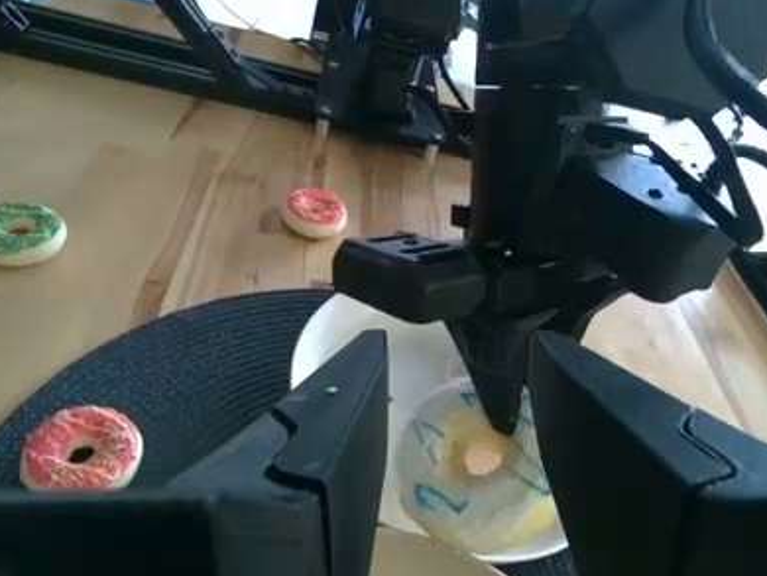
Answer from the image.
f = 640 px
1. In a horizontally flipped copy of this photo, which side would the pale donut at (478, 500) be on compared with the green sprinkled donut at (18, 230), right or left?
left
2. If a robot sorting these two by position mixed up its rule and ordered them right-to-left instead of left-to-right, which comes first, the pale donut at (478, 500) or the red sprinkled donut at (85, 449)?
the pale donut
